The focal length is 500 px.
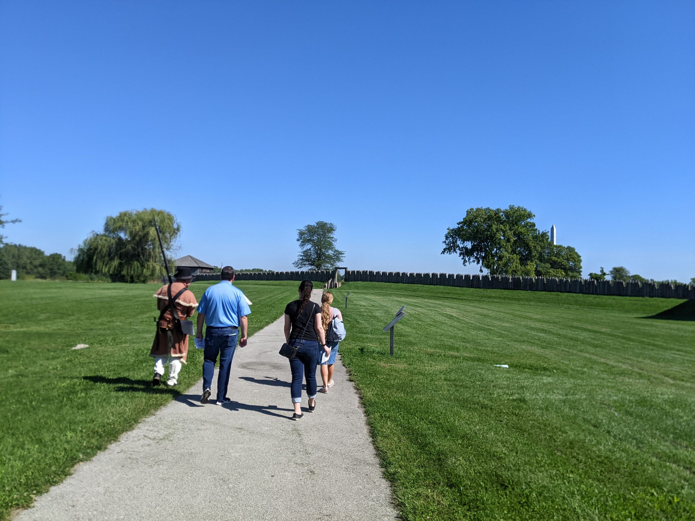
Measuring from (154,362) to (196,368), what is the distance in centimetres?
82

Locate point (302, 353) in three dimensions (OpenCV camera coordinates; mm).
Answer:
(-624, 1287, 6926)

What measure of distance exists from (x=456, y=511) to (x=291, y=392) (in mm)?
3302

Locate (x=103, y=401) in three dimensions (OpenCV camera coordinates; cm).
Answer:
(-347, 201, 711)

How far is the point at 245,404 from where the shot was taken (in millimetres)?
7500

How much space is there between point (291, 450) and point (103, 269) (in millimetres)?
59488

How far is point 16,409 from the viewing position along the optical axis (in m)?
6.71

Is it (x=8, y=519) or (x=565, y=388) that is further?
(x=565, y=388)

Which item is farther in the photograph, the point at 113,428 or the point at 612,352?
the point at 612,352

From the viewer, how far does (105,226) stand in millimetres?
59312

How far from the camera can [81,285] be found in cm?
4325

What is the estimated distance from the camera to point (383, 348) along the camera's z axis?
1384 cm

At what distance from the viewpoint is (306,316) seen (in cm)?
701

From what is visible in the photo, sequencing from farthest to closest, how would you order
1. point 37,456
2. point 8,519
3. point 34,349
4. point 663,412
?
point 34,349
point 663,412
point 37,456
point 8,519

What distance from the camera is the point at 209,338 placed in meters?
7.38

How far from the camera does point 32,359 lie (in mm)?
10953

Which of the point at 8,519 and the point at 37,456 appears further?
the point at 37,456

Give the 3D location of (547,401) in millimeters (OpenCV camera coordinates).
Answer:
(3629, 2555, 9055)

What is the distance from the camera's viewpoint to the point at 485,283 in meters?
60.7

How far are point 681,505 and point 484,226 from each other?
74335mm

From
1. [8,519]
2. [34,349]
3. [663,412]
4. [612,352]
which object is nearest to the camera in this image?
[8,519]

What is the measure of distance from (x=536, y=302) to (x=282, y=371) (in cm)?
4230

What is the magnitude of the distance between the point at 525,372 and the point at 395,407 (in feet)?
19.3
